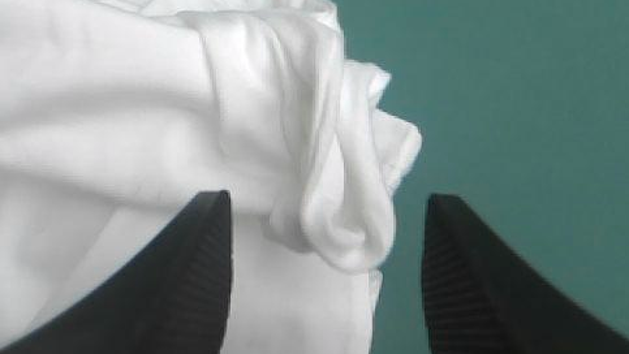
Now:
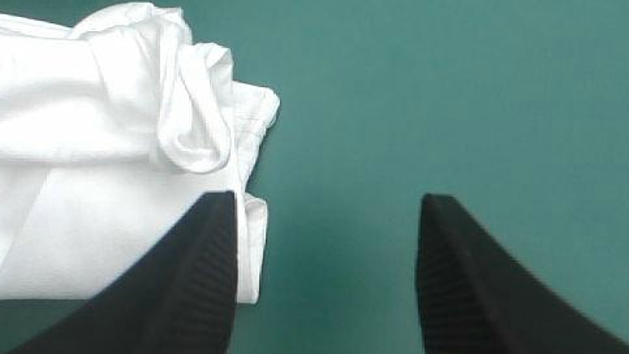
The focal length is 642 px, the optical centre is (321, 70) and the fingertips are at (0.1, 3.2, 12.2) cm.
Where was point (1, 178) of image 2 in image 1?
[38, 200]
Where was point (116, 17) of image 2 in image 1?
out of view
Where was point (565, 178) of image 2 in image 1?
out of view
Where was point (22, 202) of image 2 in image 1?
[70, 242]
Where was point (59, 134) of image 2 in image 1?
[141, 160]
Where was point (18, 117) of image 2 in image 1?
[81, 124]
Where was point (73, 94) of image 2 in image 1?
[166, 103]
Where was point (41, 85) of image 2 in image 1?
[123, 89]
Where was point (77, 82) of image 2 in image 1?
[179, 90]
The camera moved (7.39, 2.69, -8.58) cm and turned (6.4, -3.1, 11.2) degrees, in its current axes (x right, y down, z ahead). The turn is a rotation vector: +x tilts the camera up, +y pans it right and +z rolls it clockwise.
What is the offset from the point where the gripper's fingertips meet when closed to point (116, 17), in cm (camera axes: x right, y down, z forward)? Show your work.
In image 1: out of view, so can't triangulate
Depth ≈ 31.4 cm
Right of the camera = (x - centre x) · depth / focal length = (116 - 321) · 31.4 / 642 = -10.0 cm
Down from the camera = (y - centre y) · depth / focal length = (17 - 70) · 31.4 / 642 = -2.6 cm
From the fingertips = (right, down, depth) - fingertips = (-10.0, -2.6, 31.4) - (0.1, 3.2, 12.2) = (-10.1, -5.8, 19.2) cm
Is that point where the fingertips would close? no
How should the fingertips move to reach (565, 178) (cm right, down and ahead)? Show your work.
In image 1: out of view, so can't triangulate
Depth ≈ 31.8 cm
Right of the camera = (x - centre x) · depth / focal length = (565 - 321) · 31.8 / 642 = 12.1 cm
Down from the camera = (y - centre y) · depth / focal length = (178 - 70) · 31.8 / 642 = 5.3 cm
From the fingertips = (right, down, depth) - fingertips = (12.1, 5.3, 31.8) - (0.1, 3.2, 12.2) = (12.0, 2.1, 19.6) cm
Is that point where the fingertips would close? no
